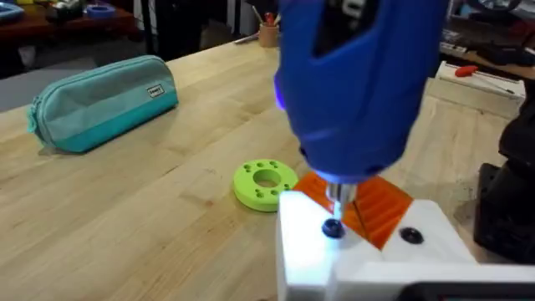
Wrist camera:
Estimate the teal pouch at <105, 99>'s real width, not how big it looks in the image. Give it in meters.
about 0.096 meters

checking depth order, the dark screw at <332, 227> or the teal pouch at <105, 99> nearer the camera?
the dark screw

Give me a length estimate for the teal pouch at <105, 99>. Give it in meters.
about 0.215 meters

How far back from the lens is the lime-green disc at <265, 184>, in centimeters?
about 41.3 centimeters

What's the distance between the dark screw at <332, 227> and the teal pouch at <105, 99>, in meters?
about 0.433 meters

